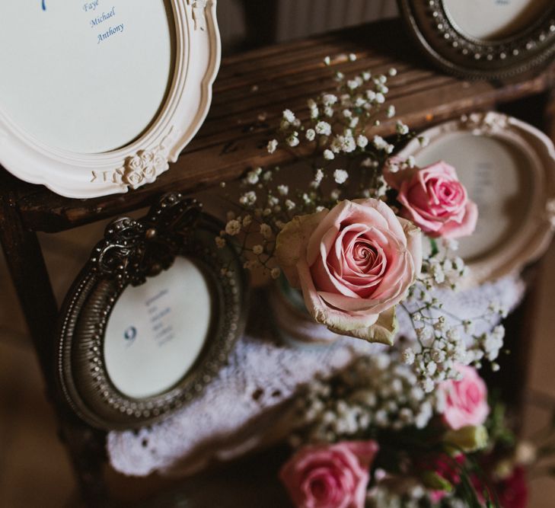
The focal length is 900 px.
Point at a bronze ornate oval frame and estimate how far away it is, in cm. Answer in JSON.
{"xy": [133, 269], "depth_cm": 51.9}
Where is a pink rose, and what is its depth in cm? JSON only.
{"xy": [352, 266], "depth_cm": 47.1}
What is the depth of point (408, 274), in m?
0.472
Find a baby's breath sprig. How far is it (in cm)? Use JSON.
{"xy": [324, 161], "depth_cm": 57.0}
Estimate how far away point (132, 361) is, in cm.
56.8
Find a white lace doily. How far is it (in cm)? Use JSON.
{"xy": [263, 394], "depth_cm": 62.4}
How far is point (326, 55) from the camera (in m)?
0.569
